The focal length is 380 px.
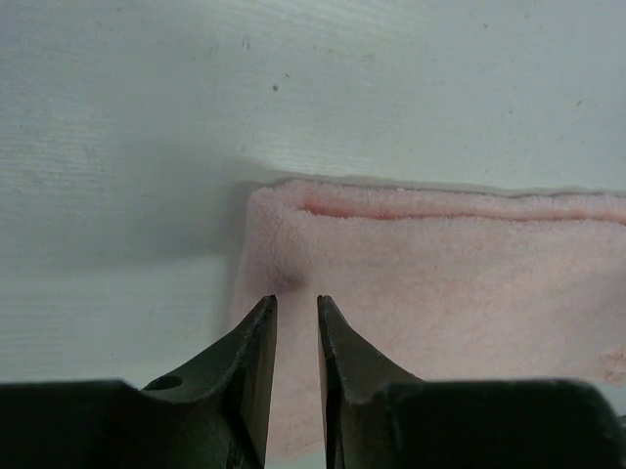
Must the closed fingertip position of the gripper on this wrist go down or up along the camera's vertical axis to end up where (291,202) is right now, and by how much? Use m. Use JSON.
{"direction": "up", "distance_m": 0.039}

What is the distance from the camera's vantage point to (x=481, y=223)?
200 millimetres

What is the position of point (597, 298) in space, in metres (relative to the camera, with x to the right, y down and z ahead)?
(0.207, 0.045, 0.280)

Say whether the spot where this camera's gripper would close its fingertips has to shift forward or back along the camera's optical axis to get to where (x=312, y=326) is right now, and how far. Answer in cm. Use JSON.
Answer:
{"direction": "forward", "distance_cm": 5.0}

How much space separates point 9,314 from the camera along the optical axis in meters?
0.148

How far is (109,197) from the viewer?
0.461 feet

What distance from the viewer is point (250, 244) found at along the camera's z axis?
16.7 centimetres

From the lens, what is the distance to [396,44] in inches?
5.88

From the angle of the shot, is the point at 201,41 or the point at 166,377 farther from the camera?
the point at 201,41

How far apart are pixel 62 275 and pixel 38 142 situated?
2.05 inches

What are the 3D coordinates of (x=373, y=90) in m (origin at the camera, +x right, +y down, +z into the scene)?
(0.022, -0.060, 0.155)

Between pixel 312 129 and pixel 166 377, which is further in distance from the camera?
pixel 312 129

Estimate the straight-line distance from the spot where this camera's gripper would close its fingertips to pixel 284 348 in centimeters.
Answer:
6.2

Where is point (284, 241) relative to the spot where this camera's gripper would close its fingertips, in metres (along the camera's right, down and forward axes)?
(-0.007, -0.023, 0.019)

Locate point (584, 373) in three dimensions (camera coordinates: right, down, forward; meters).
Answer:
(0.232, 0.119, 0.330)

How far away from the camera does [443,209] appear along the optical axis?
0.192 metres

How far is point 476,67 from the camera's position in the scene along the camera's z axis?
6.51 inches

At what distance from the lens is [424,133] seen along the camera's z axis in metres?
0.172

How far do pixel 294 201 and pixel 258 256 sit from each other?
0.098 feet

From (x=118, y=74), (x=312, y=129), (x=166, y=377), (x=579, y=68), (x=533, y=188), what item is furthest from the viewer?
(x=533, y=188)

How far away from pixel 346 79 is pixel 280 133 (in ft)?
0.110

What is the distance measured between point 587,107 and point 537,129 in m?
0.031

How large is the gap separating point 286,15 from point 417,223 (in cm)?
10.8

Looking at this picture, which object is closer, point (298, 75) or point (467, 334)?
point (298, 75)

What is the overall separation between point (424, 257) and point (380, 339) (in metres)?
0.056

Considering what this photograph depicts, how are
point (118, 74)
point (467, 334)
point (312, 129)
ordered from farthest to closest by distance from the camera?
1. point (467, 334)
2. point (312, 129)
3. point (118, 74)

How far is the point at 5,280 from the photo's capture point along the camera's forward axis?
0.464 feet
